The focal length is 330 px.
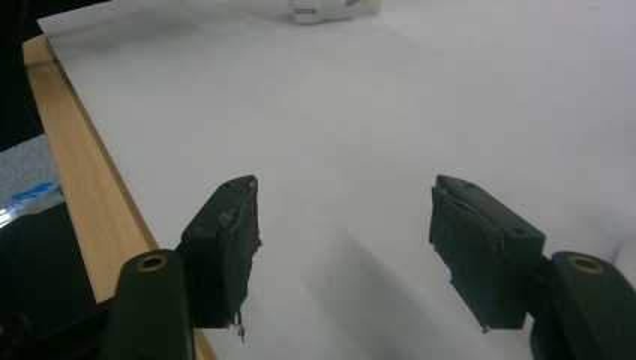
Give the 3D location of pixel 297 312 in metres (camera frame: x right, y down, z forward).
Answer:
(-0.007, 0.050, 0.123)

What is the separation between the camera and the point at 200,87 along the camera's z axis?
0.752ft

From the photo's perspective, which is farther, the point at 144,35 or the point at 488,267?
the point at 144,35

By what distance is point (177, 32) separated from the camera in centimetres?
29.2

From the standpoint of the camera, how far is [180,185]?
169 mm

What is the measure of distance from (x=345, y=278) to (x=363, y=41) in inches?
7.85

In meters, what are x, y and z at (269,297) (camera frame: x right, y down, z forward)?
(-0.019, 0.046, 0.127)

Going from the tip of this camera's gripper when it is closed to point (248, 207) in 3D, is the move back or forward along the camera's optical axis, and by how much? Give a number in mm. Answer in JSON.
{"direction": "back", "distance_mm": 26}

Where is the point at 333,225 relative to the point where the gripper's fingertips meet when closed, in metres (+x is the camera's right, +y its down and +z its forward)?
(-0.002, 0.014, 0.035)

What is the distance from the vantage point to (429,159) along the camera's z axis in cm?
17.0

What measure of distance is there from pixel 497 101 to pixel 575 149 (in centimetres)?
5.1

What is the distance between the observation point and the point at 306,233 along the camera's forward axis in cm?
14.5

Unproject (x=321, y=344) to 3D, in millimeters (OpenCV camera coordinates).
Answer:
(1, 58, 115)

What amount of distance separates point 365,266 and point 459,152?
8.5 cm

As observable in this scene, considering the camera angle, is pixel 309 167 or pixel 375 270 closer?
pixel 375 270

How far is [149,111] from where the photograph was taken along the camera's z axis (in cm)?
21.4

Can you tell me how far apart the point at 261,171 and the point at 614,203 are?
166 mm

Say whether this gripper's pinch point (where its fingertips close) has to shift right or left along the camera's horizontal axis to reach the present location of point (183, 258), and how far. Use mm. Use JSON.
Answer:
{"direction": "left", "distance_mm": 36}

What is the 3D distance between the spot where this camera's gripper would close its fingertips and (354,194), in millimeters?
47

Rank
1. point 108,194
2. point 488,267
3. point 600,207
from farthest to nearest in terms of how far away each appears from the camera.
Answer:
point 108,194
point 600,207
point 488,267

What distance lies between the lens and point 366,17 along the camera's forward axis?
28.7 centimetres

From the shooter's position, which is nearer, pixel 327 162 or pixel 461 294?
pixel 461 294

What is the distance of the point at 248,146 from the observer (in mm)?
186

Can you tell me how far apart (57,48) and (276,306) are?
31.3cm

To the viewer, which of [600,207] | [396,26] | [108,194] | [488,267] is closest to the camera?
[488,267]

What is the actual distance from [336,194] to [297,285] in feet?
0.16

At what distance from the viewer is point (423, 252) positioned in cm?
13.5
